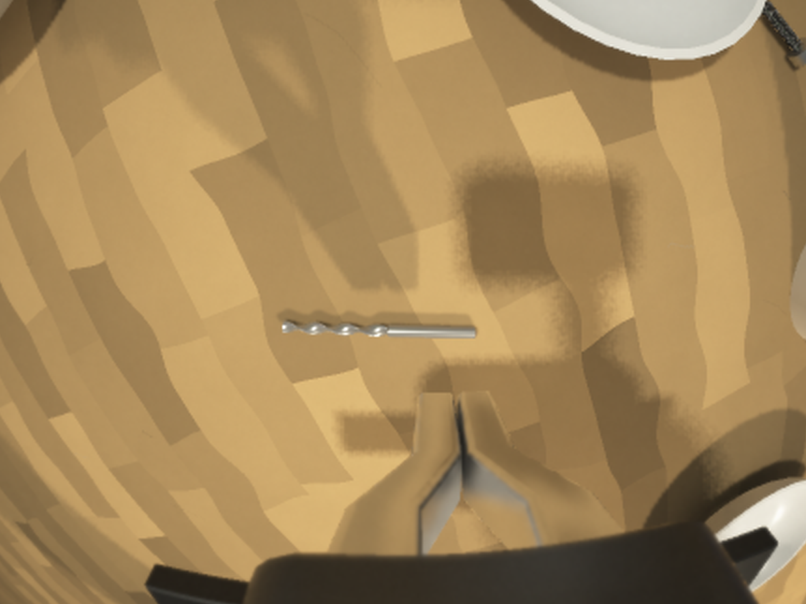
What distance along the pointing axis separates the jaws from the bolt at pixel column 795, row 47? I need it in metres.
0.022 m
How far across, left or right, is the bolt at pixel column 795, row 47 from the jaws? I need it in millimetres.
Right: 125 mm
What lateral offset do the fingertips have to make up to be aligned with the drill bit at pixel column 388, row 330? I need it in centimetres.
Left: 1.9 cm
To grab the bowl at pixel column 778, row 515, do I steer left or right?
Right
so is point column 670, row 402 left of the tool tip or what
No
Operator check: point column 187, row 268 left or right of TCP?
Left
